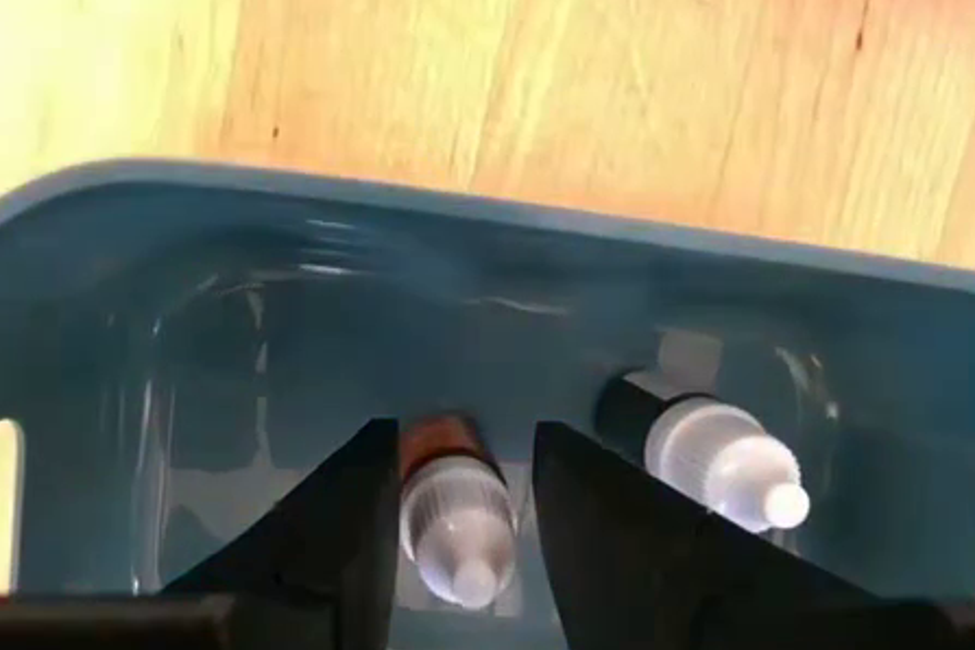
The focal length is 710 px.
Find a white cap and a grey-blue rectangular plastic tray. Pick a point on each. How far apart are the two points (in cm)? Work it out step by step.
White cap: pixel (705, 456), depth: about 9.9 cm
Grey-blue rectangular plastic tray: pixel (40, 291), depth: about 9.1 cm
Difference in the image plane: about 9.2 cm
Depth difference = 9.9 - 9.1 = 0.8 cm
Straight-line distance = sqrt(difference in the image plane^2 + depth difference^2) = sqrt(9.2^2 + 0.8^2) = 9.2 cm
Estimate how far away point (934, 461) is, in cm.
11.5
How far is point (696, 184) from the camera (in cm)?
13.4
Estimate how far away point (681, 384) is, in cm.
13.6
